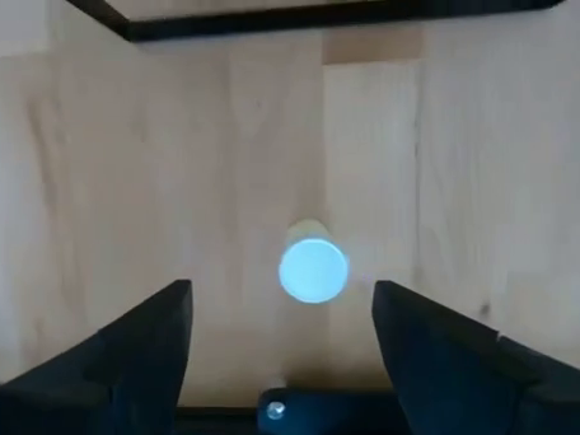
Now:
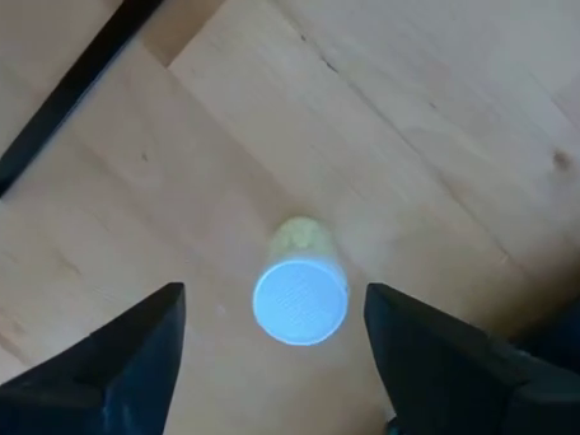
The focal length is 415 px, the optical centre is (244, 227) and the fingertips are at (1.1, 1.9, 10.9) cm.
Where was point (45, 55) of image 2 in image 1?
out of view
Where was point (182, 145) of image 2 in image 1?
[289, 120]
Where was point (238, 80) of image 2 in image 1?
[358, 113]
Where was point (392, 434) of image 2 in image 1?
[265, 398]
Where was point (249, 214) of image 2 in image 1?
[291, 198]
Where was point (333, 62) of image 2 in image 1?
[420, 152]
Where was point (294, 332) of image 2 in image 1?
[298, 286]
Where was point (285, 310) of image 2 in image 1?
[302, 271]
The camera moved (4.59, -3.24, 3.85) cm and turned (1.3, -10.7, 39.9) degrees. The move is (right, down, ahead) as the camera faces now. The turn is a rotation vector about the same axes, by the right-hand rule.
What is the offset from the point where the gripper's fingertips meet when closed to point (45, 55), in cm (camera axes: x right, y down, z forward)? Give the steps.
In image 1: out of view, so can't triangulate
Depth: about 16.8 cm
Right of the camera: about -8.2 cm
Down from the camera: about -7.1 cm
From the fingertips = (right, down, depth) - fingertips = (-8.2, -7.1, 16.8) - (1.1, 1.9, 10.9) = (-9.3, -9.0, 5.9) cm
Between the fingers? no
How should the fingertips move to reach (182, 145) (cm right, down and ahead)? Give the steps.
In image 1: (289, 120)
Lens distortion: small
With the camera's turn undone = (289, 120) rotated by (-1.3, 10.7, -39.9) degrees = (284, 97)
Shift in x = 284 - 182 = 102 px
Pixels from centre = 284 - 244 = 40 px
Depth = (focal length * move right - pixels from centre * move ahead) / shift = (415 * 4.59 - 40 * 3.85) / 102 = (1904.85 - 154) / 102 = 1750.85 / 102 = 17.2 cm
Right of the camera = (x - centre x) * depth / focal length = (182 - 244) * 17.2 / 415 = -2.6 cm
Down from the camera = (y - centre y) * depth / focal length = (145 - 227) * 17.2 / 415 = -3.4 cm
From the fingertips = (right, down, depth) - fingertips = (-2.6, -3.4, 17.2) - (1.1, 1.9, 10.9) = (-3.7, -5.3, 6.3) cm
Between the fingers? no
